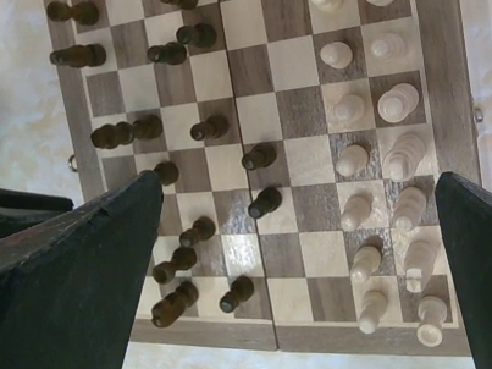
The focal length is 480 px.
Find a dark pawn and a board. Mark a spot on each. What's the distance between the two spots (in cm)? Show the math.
Dark pawn: at (242, 290), depth ≈ 31.8 cm
Board: at (264, 77), depth ≈ 30.3 cm
Offset in the image plane ≈ 14.1 cm
Depth offset = 31.8 - 30.3 = 1.5 cm
Straight-line distance = sqrt(offset in the image plane^2 + depth offset^2) = sqrt(14.1^2 + 1.5^2) = 14.2 cm
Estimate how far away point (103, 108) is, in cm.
34.6
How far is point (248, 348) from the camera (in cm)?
33.5
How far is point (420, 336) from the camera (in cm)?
26.3
